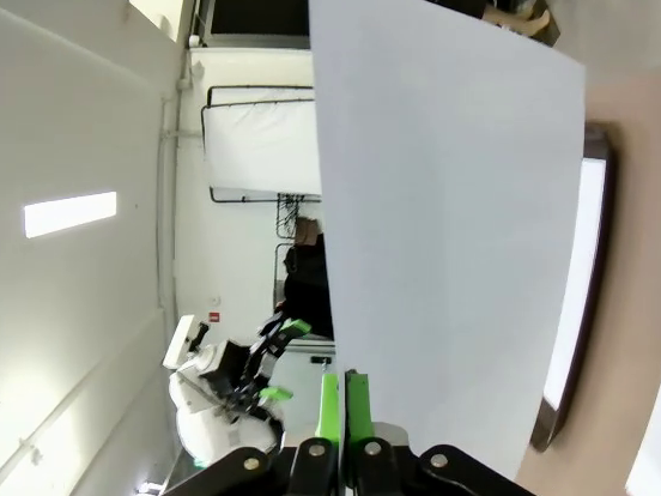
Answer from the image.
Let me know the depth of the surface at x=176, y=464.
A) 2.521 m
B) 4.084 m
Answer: B
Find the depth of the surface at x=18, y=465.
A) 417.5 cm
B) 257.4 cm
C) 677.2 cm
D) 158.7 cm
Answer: D
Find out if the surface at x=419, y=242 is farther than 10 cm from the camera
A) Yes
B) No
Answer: A
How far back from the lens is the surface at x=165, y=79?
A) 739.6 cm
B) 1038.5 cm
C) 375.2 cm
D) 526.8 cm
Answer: C
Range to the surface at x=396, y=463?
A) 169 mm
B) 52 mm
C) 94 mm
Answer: C
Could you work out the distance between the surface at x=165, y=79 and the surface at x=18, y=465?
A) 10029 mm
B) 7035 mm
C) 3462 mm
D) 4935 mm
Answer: C
